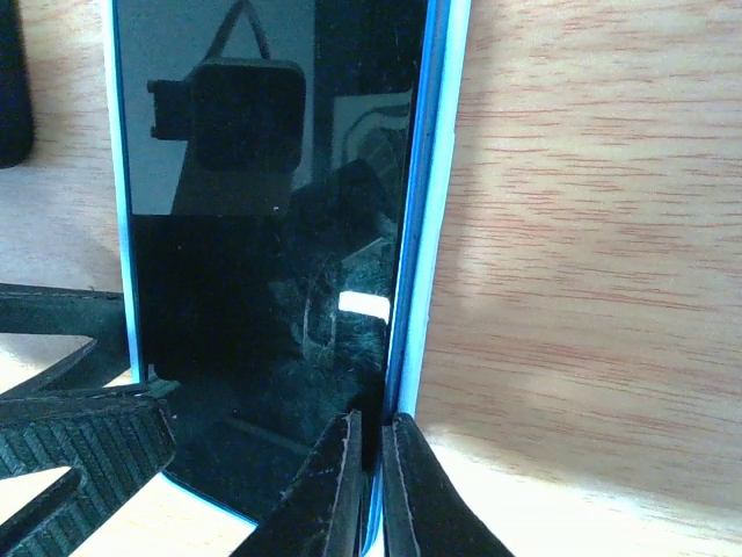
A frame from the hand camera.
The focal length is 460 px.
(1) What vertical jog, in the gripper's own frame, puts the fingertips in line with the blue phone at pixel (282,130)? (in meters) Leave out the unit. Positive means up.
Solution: 0.059
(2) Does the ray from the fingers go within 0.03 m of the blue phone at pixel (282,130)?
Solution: no
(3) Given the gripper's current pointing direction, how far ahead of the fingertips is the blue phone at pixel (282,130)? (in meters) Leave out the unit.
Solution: 0.019
